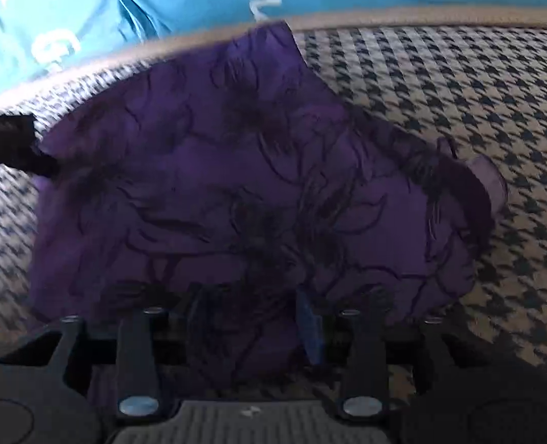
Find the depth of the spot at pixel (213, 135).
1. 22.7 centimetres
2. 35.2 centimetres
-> 1
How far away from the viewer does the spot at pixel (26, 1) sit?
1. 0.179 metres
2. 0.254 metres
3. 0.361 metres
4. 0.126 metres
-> 3
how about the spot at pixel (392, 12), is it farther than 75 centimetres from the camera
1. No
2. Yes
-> 1
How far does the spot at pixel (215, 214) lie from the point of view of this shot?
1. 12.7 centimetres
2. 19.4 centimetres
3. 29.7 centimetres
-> 2
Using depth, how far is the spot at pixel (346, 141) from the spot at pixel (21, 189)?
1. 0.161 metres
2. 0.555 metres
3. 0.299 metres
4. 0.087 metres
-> 3
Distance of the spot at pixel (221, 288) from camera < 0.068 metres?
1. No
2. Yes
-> 1
